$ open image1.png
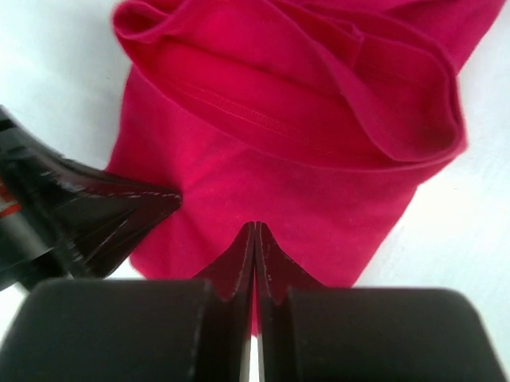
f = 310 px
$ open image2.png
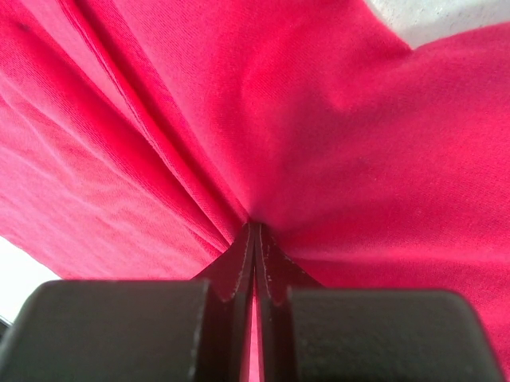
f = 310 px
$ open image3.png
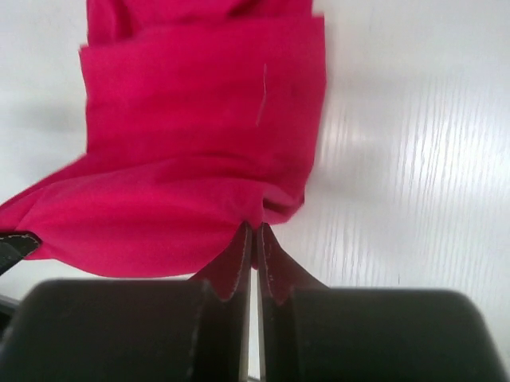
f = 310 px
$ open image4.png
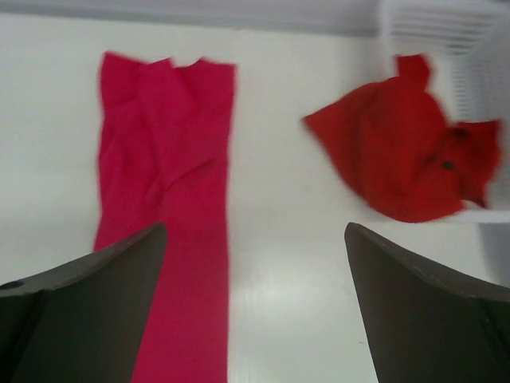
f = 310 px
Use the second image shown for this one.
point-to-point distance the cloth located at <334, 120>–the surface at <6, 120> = 0.190 meters
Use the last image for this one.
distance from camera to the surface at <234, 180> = 0.507 meters
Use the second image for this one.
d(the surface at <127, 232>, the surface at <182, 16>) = 0.132 meters
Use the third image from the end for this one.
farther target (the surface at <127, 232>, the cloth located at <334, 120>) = The surface at <127, 232>
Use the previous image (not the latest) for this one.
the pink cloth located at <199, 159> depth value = 0.222 meters
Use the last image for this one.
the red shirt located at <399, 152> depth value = 0.453 meters
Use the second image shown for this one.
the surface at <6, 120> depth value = 0.181 meters
